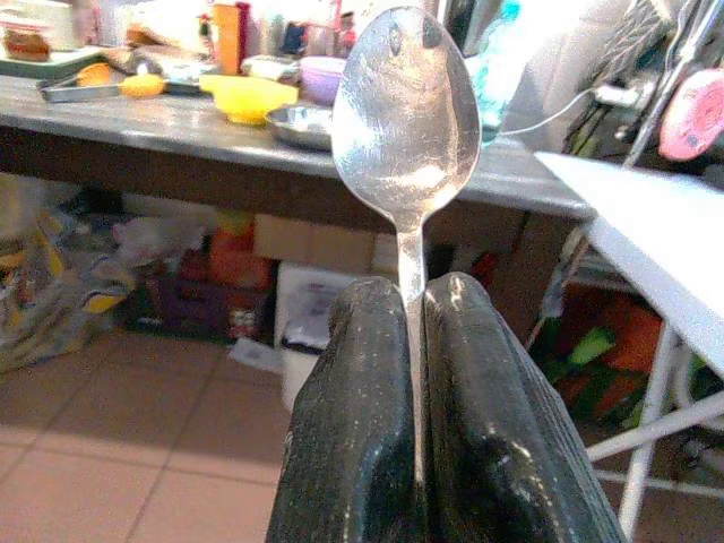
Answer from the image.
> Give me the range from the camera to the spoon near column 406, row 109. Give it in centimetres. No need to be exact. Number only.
12
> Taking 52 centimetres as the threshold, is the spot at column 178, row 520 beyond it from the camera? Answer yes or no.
yes
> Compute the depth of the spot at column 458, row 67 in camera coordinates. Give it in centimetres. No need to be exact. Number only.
12
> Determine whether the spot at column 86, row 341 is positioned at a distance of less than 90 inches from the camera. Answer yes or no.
yes
